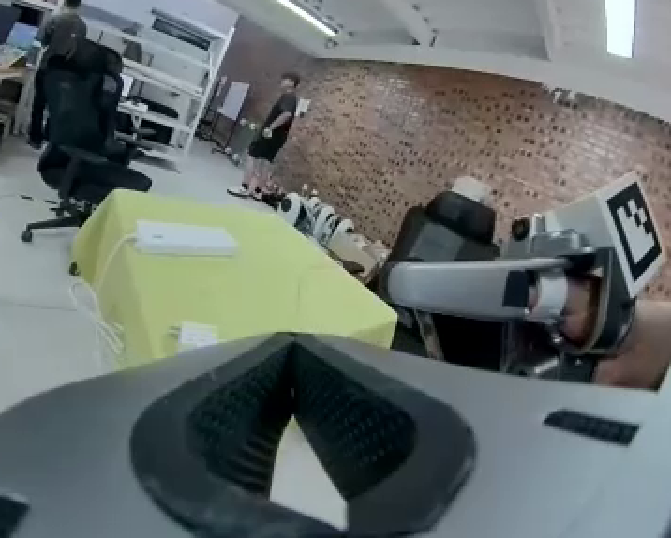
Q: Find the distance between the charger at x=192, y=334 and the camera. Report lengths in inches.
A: ~14.7 inches
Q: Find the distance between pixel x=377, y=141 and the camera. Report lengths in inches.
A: ~124.2 inches
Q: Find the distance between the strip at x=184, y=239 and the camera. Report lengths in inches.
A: ~21.2 inches
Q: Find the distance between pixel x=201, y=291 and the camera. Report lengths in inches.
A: ~19.0 inches
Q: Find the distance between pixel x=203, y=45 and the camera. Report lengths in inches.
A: ~129.6 inches
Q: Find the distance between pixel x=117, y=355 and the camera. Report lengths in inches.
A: ~21.0 inches
